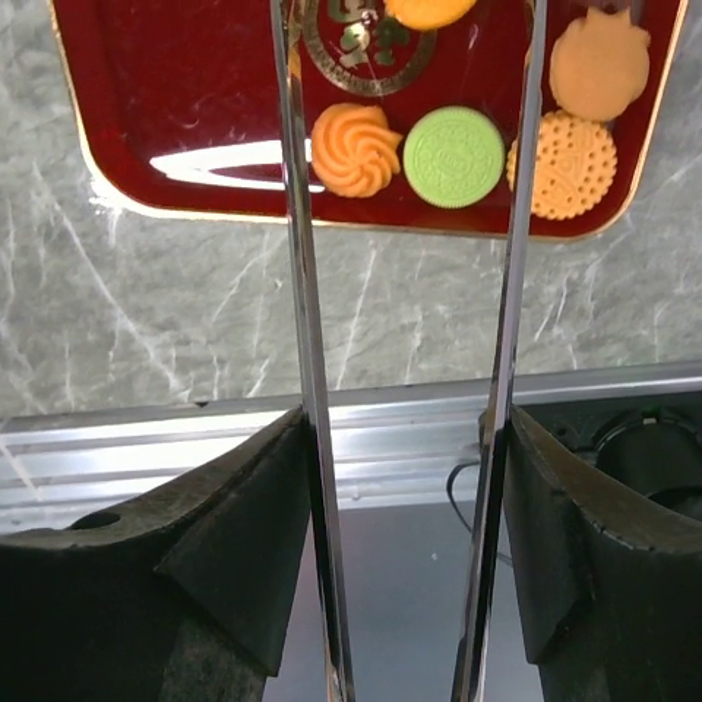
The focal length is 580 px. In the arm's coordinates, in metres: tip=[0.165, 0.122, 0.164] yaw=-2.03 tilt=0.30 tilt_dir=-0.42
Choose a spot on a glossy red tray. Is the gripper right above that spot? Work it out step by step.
Glossy red tray: pixel (171, 79)
Going straight down, the gripper lands at: (423, 223)
Error right in the image: about -0.107 m
Error up in the image: about 0.061 m
Image right, in the arm's axes = (cos(yaw), sin(yaw)) = (cos(-2.03), sin(-2.03)) = (-0.443, -0.896)
Image up, in the arm's axes = (-sin(yaw), cos(yaw)) = (0.896, -0.443)
Move = error right * image right + error up * image up = -0.107 * (-0.443, -0.896) + 0.061 * (0.896, -0.443) = (0.102, 0.069) m
Goal = tip + move = (0.165, 0.122) + (0.102, 0.069) = (0.267, 0.191) m
Distance to move = sqrt(0.102^2 + 0.069^2) = 0.123 m
Lined up (within 0.02 m)? 0.123 >= 0.02, so no
